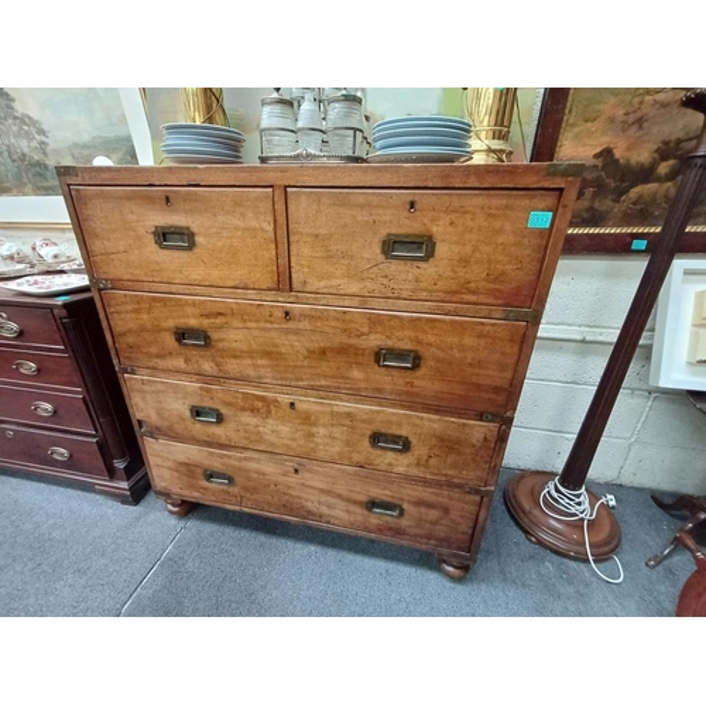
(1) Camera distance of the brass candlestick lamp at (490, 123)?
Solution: ~115.2 centimetres
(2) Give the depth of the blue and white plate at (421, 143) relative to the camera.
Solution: ~89.9 centimetres
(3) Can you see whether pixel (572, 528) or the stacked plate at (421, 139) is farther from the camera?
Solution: pixel (572, 528)
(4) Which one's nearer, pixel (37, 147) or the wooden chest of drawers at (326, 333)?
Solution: the wooden chest of drawers at (326, 333)
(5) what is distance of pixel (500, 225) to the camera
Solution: ~84.4 centimetres
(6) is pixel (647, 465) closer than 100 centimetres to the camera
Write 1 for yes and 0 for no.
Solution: 0
